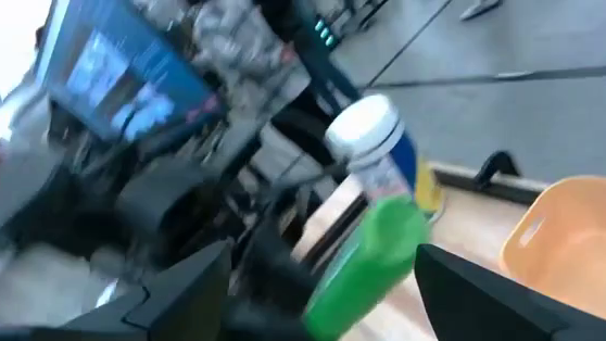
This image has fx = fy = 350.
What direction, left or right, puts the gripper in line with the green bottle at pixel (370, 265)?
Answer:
right
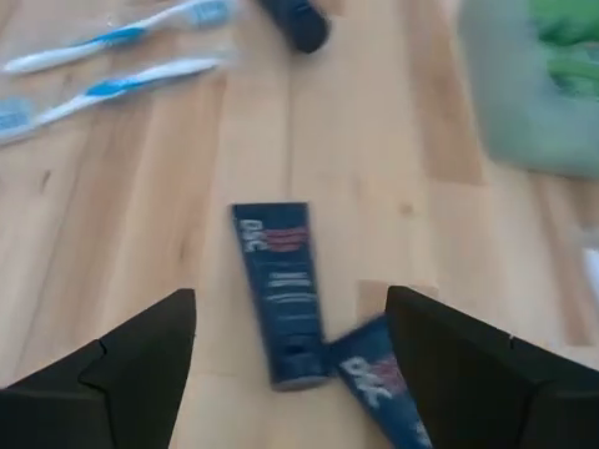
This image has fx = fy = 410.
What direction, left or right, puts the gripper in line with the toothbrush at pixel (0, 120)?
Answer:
left
